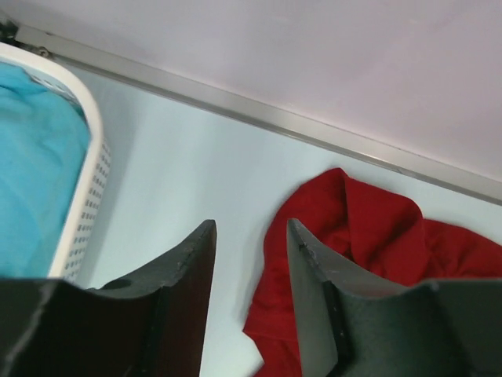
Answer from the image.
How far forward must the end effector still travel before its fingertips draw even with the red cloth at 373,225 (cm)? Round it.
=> 10
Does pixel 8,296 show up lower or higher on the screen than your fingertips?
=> lower
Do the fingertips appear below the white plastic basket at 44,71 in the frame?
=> yes
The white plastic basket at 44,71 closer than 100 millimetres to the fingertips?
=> no
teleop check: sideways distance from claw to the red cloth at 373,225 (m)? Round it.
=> right by 0.13
